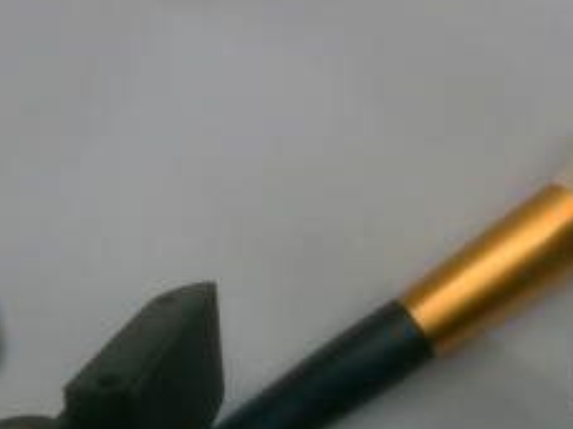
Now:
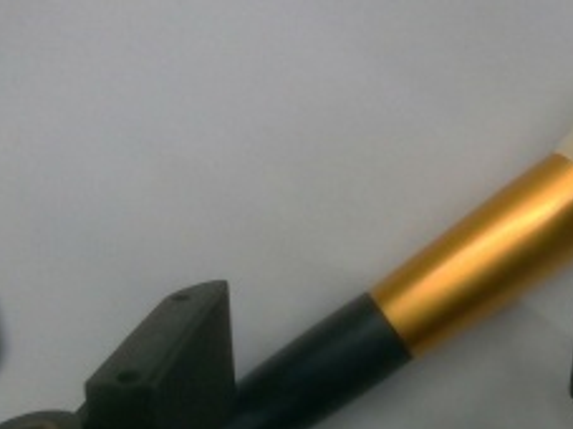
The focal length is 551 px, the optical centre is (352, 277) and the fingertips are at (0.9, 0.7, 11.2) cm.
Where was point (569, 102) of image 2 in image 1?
[562, 145]
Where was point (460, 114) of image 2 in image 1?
[470, 154]
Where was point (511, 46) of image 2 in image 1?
[511, 99]
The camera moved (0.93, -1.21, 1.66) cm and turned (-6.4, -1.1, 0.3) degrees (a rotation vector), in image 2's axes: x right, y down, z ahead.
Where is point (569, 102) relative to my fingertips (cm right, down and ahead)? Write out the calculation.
In image 1: (562, 145)
Lens distortion: small
Without the rotation = (562, 145) rotated by (6.4, 1.1, -0.3) degrees = (581, 75)
Disparity in y = 75 - 102 = -27 px
Pixels from centre = 75 - 277 = -202 px
Depth = (focal length · move down - pixels from centre · move ahead) / disparity = (551 · (-1.21) - (-202) · 1.66) / (-27) = (-666.71 - (-335.32)) / (-27) = -331.39 / (-27) = 12.3 cm
Right of the camera = (x - centre x) · depth / focal length = (569 - 352) · 12.3 / 551 = 4.8 cm
Down from the camera = (y - centre y) · depth / focal length = (102 - 277) · 12.3 / 551 = -3.9 cm
From the fingertips = (right, down, depth) - fingertips = (4.8, -3.9, 12.3) - (0.9, 0.7, 11.2) = (3.9, -4.6, 1.1) cm
Between the fingers? no
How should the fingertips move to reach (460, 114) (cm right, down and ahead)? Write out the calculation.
In image 1: (470, 154)
Lens distortion: small
Without the rotation = (470, 154) rotated by (6.4, 1.1, -0.3) degrees = (484, 86)
Disparity in y = 86 - 114 = -28 px
Pixels from centre = 86 - 277 = -191 px
Depth = (focal length · move down - pixels from centre · move ahead) / disparity = (551 · (-1.21) - (-191) · 1.66) / (-28) = (-666.71 - (-317.06)) / (-28) = -349.65 / (-28) = 12.5 cm
Right of the camera = (x - centre x) · depth / focal length = (460 - 352) · 12.5 / 551 = 2.5 cm
Down from the camera = (y - centre y) · depth / focal length = (114 - 277) · 12.5 / 551 = -3.7 cm
From the fingertips = (right, down, depth) - fingertips = (2.5, -3.7, 12.5) - (0.9, 0.7, 11.2) = (1.6, -4.4, 1.3) cm
Between the fingers? no
